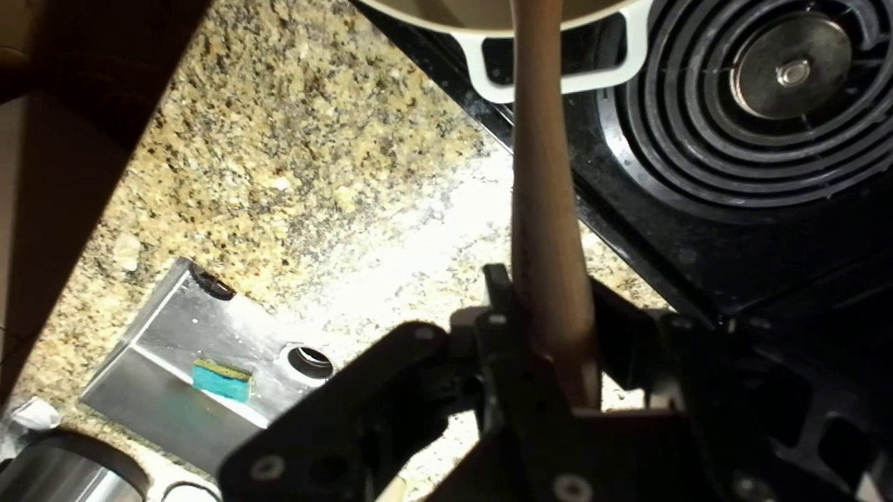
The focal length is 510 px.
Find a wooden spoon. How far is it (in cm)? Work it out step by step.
Position in the image: (550, 276)
Endpoints: (512, 208), (574, 201)
Size in the image = sqrt((574 - 512)^2 + (208 - 201)^2) = 62 px
True size ≈ 1.8 cm
Depth = focal length * true size / size in the image = 510 * 1.8 / 62 = 14.8 cm
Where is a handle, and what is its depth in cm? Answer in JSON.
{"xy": [596, 79], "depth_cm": 23.2}
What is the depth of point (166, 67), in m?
1.382
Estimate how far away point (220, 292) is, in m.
0.864
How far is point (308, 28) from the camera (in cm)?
41.2
